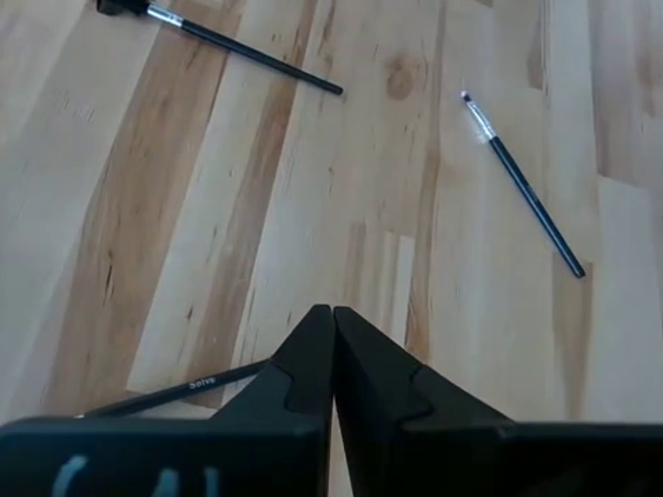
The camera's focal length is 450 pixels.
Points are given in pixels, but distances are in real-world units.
dist pixel x=446, y=93 to pixel x=151, y=180 = 203 millimeters
distance from camera to pixel x=460, y=420 = 59 millimeters
pixel x=151, y=180 or pixel x=446, y=93 farther away = pixel x=446, y=93
depth of pixel x=486, y=399 = 245 millimeters
pixel x=53, y=399 depth estimate = 183 millimeters
camera-to-pixel x=456, y=173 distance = 289 millimeters
straight-line distance pixel x=453, y=24 to pixel x=460, y=420 = 340 millimeters
